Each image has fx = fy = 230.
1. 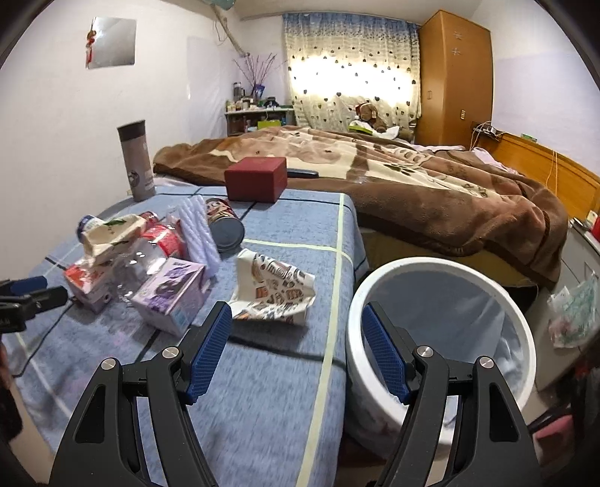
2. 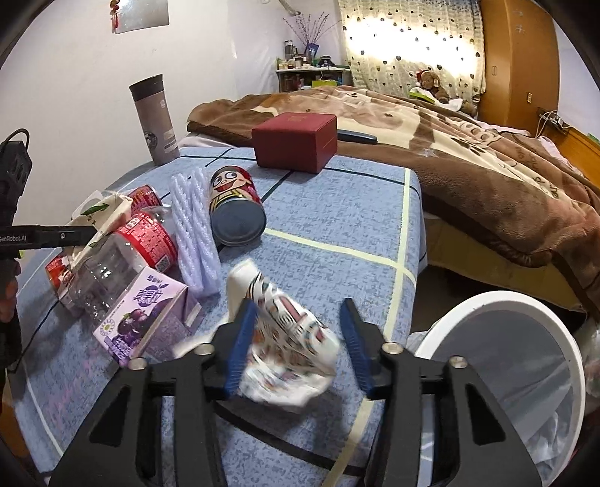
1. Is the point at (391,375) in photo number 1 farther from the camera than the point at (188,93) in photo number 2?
Nope
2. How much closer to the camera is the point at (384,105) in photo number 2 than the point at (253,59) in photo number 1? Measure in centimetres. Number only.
101.8
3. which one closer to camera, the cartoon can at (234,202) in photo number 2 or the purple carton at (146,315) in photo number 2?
purple carton
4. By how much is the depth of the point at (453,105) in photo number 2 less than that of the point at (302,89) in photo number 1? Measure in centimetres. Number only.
69.6
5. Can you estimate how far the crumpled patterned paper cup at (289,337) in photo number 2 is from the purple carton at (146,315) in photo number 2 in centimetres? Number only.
8.9
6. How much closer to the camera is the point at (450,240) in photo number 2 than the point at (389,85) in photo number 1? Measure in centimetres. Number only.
147.5
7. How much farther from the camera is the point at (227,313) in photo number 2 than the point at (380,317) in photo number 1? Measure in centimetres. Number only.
6.4
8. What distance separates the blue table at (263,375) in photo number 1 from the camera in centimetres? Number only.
16.1
